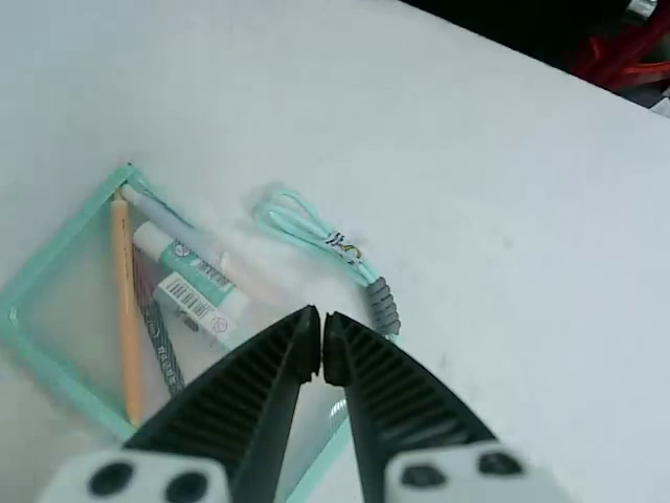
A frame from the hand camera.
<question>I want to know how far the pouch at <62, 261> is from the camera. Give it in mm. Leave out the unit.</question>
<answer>297</answer>
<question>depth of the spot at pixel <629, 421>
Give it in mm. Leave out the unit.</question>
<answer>327</answer>
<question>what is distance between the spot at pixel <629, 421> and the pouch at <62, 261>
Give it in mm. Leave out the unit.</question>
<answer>392</answer>
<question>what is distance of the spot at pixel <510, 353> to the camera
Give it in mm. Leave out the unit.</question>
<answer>324</answer>
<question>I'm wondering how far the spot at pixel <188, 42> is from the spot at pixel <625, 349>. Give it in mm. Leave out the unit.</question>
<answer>382</answer>
